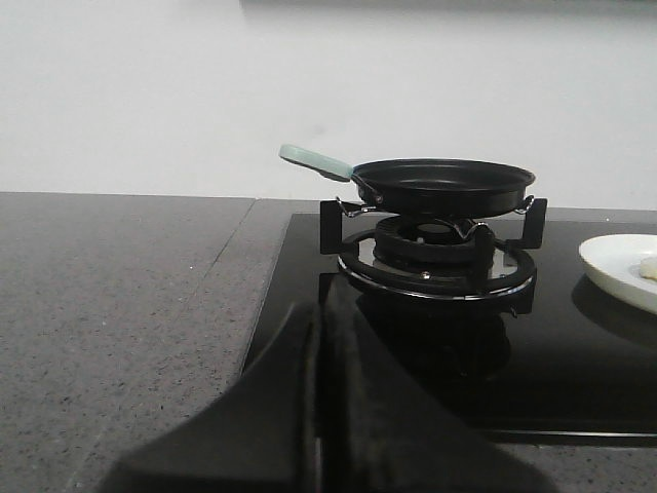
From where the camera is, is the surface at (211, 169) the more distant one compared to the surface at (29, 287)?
yep

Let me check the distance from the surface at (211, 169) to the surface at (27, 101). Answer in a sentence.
Going straight from the surface at (211, 169) to the surface at (27, 101) covers 10.6 inches.

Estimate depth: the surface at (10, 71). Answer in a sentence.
The surface at (10, 71) is at a depth of 27.5 inches.

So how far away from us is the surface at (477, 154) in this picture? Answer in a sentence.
The camera is separated from the surface at (477, 154) by 28.7 inches.

